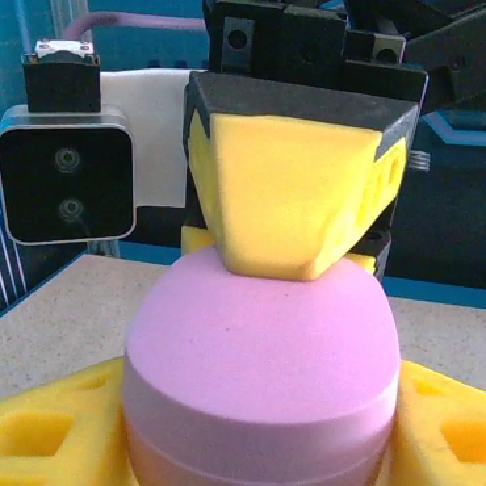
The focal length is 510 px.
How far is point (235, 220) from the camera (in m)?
0.09
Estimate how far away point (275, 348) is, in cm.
6.7
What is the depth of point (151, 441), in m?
0.06
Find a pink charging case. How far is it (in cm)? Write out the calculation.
Pixel: (259, 388)
Endpoints: (124, 383), (397, 383)
Apparent span = 397 - 124 = 273 px
Physical span ≈ 3.5 cm
Depth = focal length · physical span / apparent span = 510 · 3.5 / 273 = 6.5 cm
